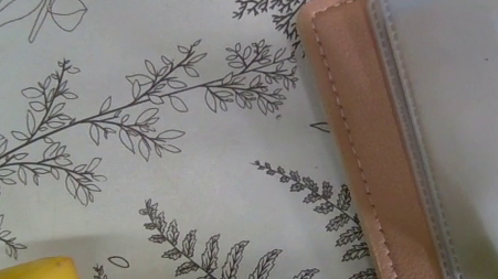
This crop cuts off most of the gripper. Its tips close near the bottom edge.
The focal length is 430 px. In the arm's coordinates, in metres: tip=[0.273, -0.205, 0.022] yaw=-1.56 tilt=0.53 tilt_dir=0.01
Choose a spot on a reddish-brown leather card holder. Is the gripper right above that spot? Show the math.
Reddish-brown leather card holder: pixel (362, 183)
Where the gripper would land: (291, 264)
Error right in the image ~ 0.016 m
Error up in the image ~ 0.019 m
Image right, in the arm's axes = (cos(yaw), sin(yaw)) = (cos(-1.56), sin(-1.56)) = (0.011, -1.000)
Image up, in the arm's axes = (-sin(yaw), cos(yaw)) = (1.000, 0.011)
Move = error right * image right + error up * image up = 0.016 * (0.011, -1.000) + 0.019 * (1.000, 0.011) = (0.019, -0.016) m
Goal = tip + move = (0.273, -0.205) + (0.019, -0.016) = (0.292, -0.221) m
Distance to move = sqrt(0.019**2 + (-0.016)**2) = 0.025 m
Lined up (within 0.02 m)? 0.025 >= 0.02, so no
